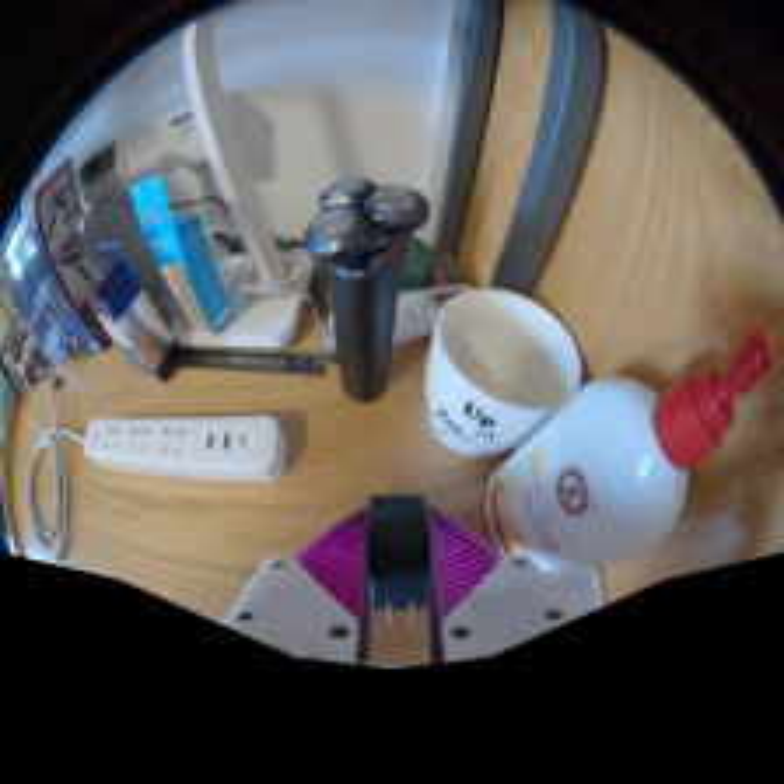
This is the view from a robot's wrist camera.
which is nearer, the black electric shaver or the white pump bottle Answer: The white pump bottle
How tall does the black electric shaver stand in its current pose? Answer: 16.2 cm
